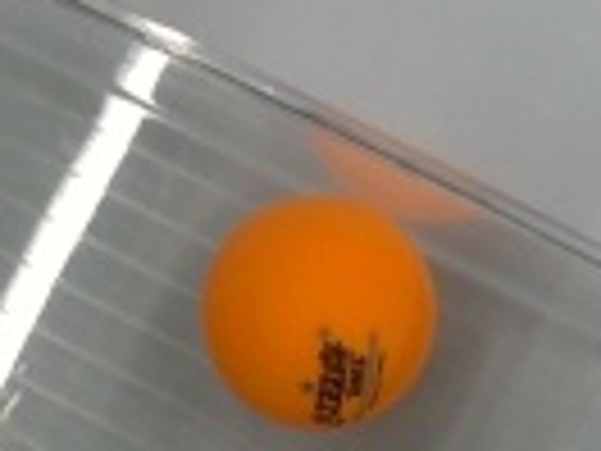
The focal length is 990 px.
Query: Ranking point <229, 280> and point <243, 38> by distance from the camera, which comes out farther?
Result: point <243, 38>
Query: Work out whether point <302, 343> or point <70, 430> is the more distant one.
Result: point <70, 430>
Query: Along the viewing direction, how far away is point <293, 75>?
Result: 208 millimeters
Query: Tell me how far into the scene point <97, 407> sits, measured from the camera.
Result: 205 millimeters
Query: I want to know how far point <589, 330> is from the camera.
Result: 195 millimeters
